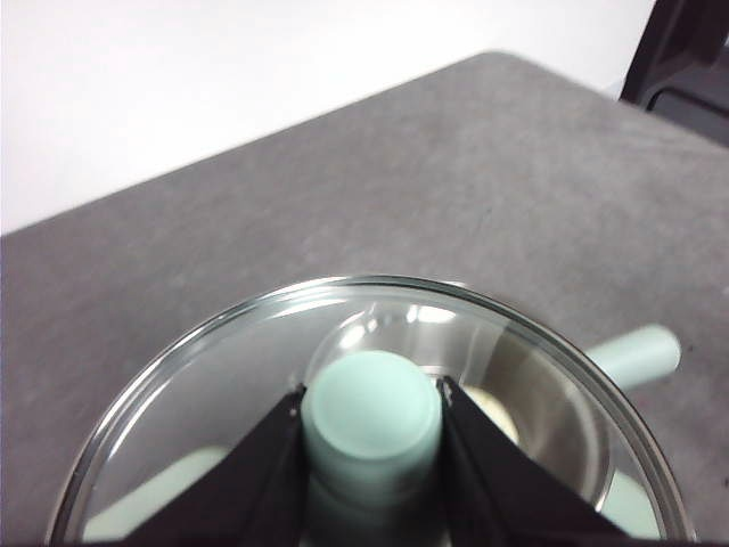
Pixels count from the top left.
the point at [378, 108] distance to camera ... 75.2 cm
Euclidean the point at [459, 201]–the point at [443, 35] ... 34.7 cm
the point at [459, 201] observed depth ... 61.4 cm
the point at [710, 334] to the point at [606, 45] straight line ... 93.4 cm
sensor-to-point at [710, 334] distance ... 49.1 cm
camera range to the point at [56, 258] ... 51.0 cm
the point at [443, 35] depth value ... 81.2 cm
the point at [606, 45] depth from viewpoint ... 119.0 cm
